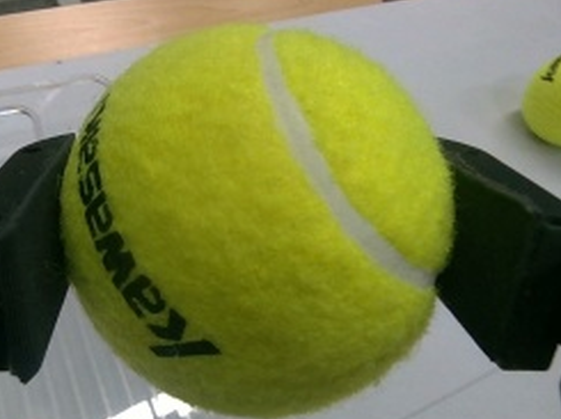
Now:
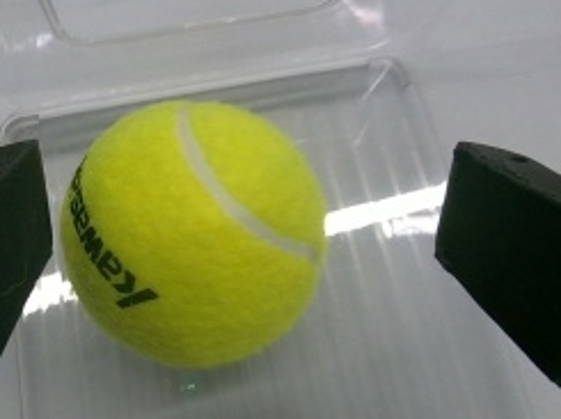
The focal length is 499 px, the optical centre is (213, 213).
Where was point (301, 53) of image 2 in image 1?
hidden
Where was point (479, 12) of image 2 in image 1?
hidden
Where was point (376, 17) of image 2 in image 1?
hidden
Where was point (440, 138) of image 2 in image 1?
hidden
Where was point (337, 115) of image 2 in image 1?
hidden
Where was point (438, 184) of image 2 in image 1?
hidden
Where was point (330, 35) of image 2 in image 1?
hidden
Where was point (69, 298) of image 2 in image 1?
out of view
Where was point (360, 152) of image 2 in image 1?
hidden
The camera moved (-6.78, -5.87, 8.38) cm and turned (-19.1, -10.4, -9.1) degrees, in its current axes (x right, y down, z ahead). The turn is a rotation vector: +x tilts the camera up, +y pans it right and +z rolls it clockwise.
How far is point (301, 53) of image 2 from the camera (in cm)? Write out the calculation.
In image 1: hidden, so can't triangulate
Estimated depth ~ 18.7 cm
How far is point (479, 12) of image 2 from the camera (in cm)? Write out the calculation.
In image 1: hidden, so can't triangulate
Estimated depth ~ 19.5 cm
